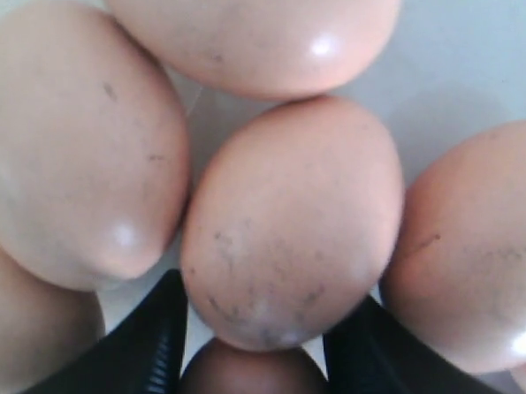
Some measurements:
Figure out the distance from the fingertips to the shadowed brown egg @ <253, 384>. 34 millimeters
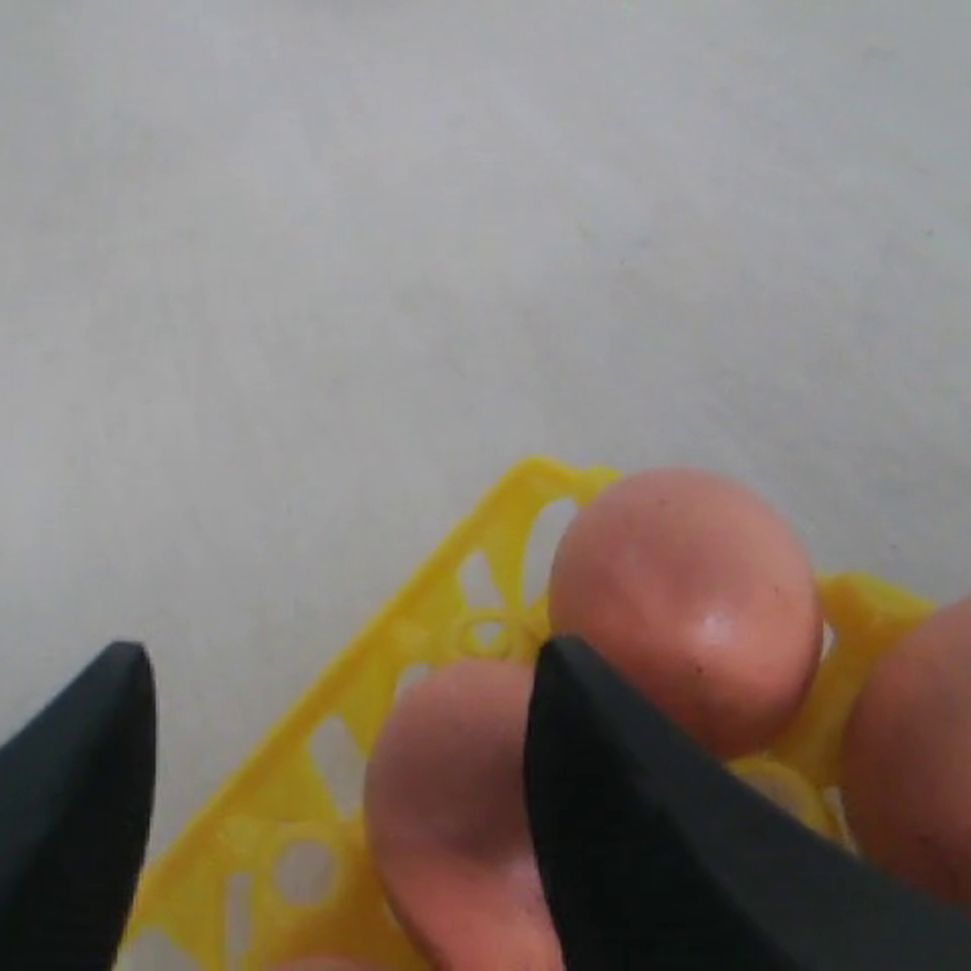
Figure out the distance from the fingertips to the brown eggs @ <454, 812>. 26 millimeters
